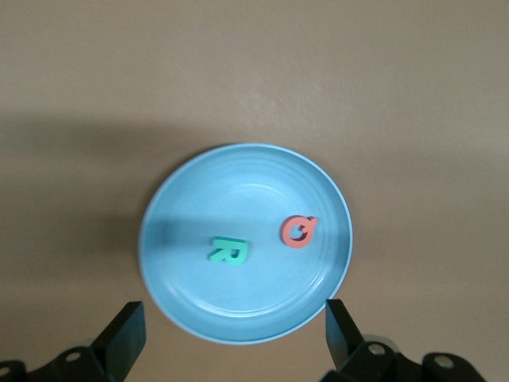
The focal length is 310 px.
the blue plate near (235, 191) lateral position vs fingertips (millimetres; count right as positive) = -7
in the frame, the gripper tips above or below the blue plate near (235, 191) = below
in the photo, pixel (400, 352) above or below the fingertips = below
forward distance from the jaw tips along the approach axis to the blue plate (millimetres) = 130
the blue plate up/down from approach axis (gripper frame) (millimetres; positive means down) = -46
